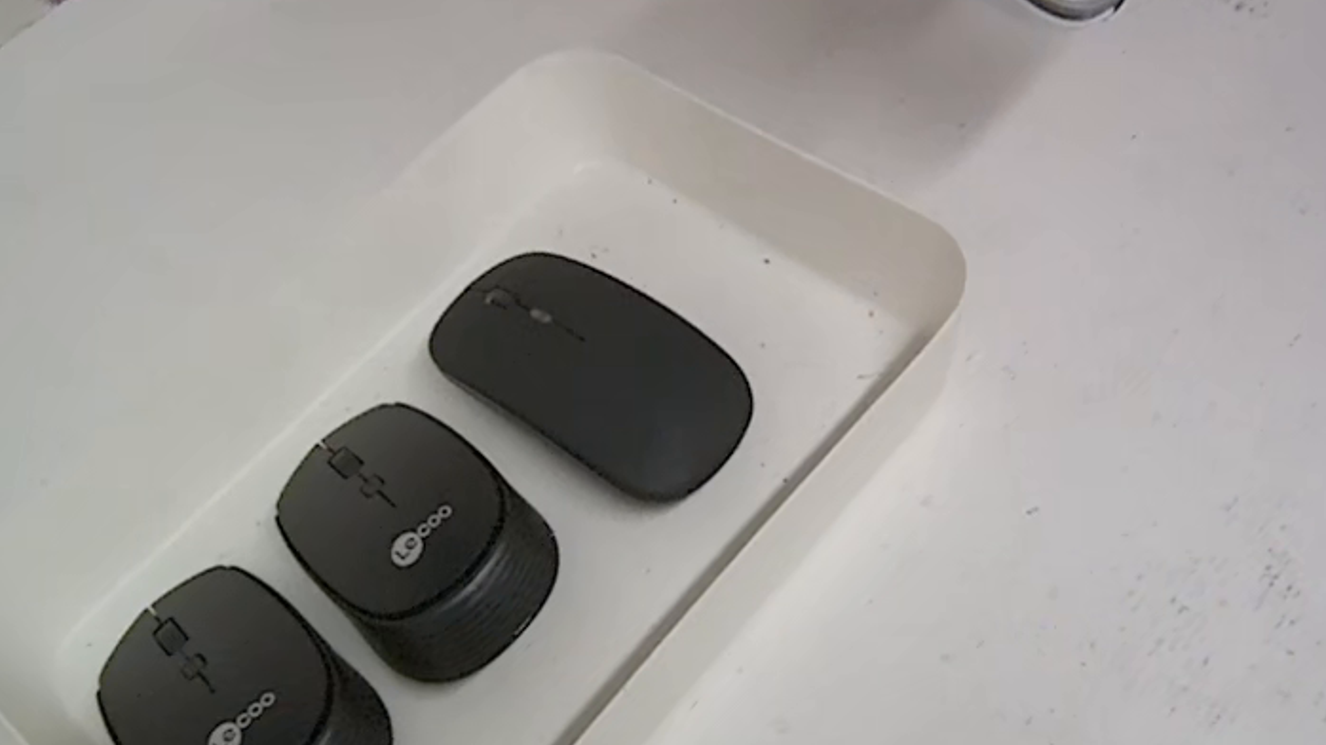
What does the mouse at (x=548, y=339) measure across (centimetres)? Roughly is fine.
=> 6cm
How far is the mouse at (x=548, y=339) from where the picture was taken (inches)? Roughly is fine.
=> 16in
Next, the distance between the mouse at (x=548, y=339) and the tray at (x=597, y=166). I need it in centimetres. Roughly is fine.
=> 10cm
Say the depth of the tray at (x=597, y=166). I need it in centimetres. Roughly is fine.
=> 47cm
